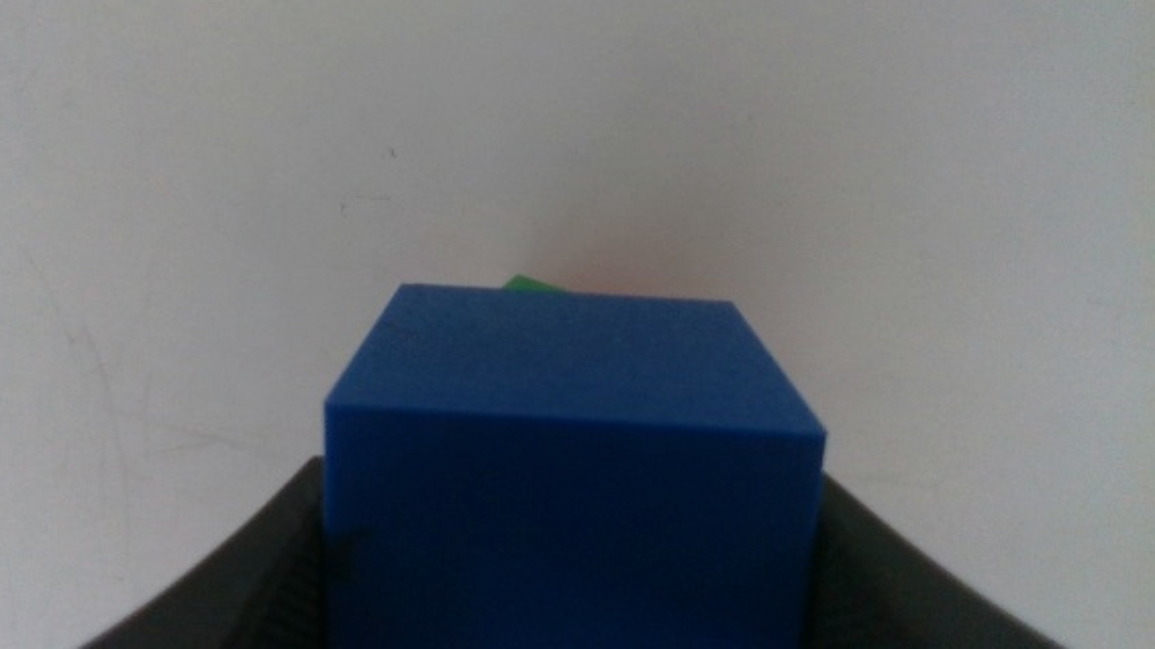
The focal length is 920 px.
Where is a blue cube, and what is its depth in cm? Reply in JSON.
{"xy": [576, 466], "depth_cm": 10.1}
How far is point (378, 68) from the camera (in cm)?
24.0
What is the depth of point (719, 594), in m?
0.102
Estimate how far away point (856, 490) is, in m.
0.237
